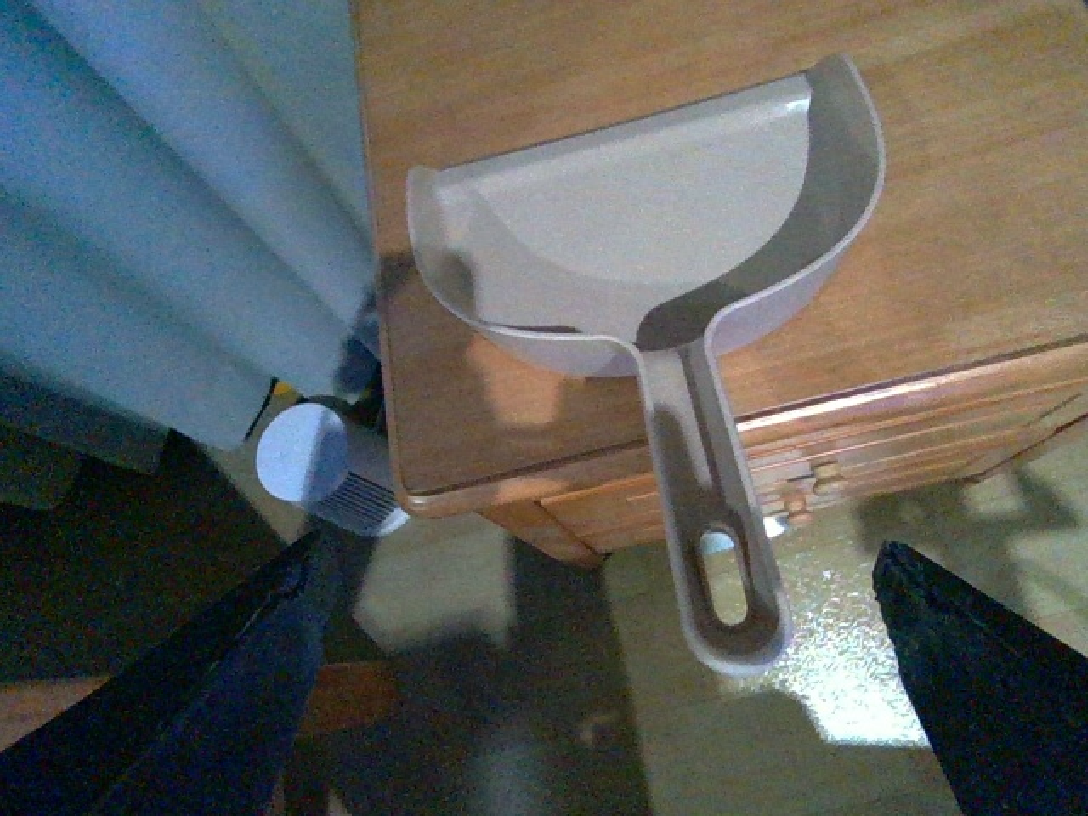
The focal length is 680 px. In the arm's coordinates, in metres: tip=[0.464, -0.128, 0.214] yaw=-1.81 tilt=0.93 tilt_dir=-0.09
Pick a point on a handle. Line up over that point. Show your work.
Handle: pixel (708, 497)
Going straight down, the gripper lands at: (668, 678)
Error right in the picture ≈ 0.024 m
Error up in the picture ≈ 0.045 m
Picture right, in the arm's axes = (cos(yaw), sin(yaw)) = (cos(-1.81), sin(-1.81)) = (-0.237, -0.972)
Picture up, in the arm's axes = (-sin(yaw), cos(yaw)) = (0.972, -0.237)
Move = error right × picture right + error up × picture up = 0.024 × (-0.237, -0.972) + 0.045 × (0.972, -0.237) = (0.038, -0.034) m
Goal = tip + move = (0.464, -0.128) + (0.038, -0.034) = (0.502, -0.162) m
Distance to move = √(0.038² + (-0.034)²) = 0.051 m
Lined up before moving (within 0.02 m)? 0.051 ≥ 0.02, so no
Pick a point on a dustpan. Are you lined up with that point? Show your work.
Dustpan: pixel (640, 247)
Going straight down, the gripper lands at: (668, 678)
Error right in the picture ≈ 0.004 m
Error up in the picture ≈ 0.191 m
Picture right, in the arm's axes = (cos(yaw), sin(yaw)) = (cos(-1.81), sin(-1.81)) = (-0.237, -0.972)
Picture up, in the arm's axes = (-sin(yaw), cos(yaw)) = (0.972, -0.237)
Move = error right × picture right + error up × picture up = 0.004 × (-0.237, -0.972) + 0.191 × (0.972, -0.237) = (0.185, -0.049) m
Goal = tip + move = (0.464, -0.128) + (0.185, -0.049) = (0.649, -0.177) m
Distance to move = √(0.185² + (-0.049)²) = 0.191 m
Lined up (within 0.02 m)? 0.191 ≥ 0.02, so no
